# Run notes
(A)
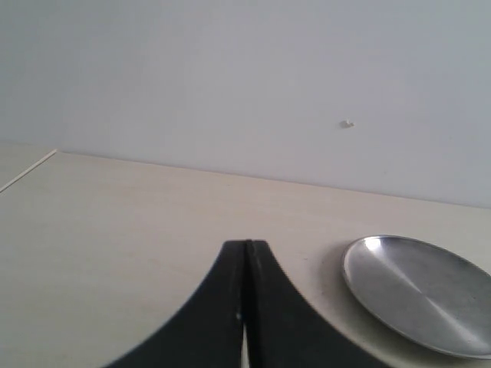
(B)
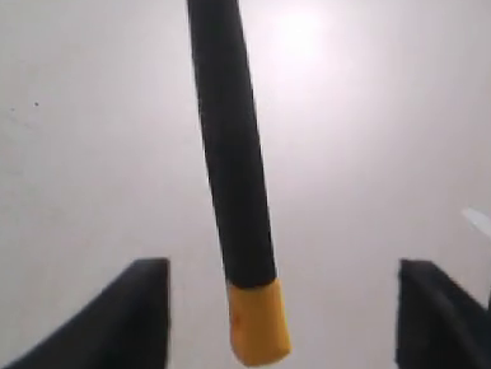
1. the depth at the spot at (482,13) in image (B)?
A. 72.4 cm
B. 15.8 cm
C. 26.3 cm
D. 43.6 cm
A.
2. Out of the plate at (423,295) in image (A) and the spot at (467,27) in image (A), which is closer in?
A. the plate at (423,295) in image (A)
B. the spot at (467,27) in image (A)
A.
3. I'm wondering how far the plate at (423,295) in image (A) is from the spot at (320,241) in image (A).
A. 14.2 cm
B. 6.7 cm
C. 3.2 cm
A.
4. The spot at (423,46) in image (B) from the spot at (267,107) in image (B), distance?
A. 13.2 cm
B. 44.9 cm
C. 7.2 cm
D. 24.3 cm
D.
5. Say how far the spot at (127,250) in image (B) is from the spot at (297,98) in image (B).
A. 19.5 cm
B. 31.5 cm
A.
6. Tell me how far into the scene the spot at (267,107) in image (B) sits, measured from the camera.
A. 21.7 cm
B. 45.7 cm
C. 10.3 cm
B.
